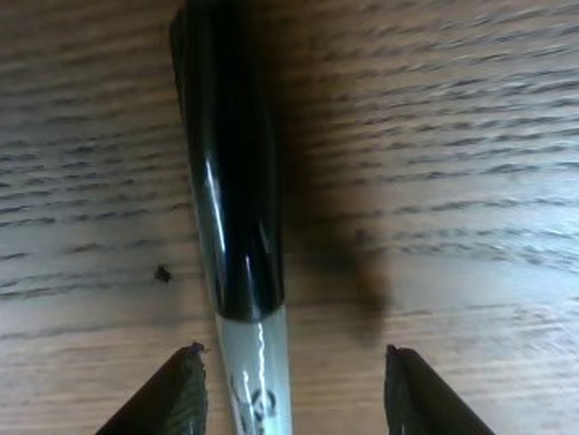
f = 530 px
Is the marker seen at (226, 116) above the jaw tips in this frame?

yes

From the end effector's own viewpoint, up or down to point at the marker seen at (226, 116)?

up

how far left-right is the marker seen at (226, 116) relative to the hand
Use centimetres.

1.0 to the left

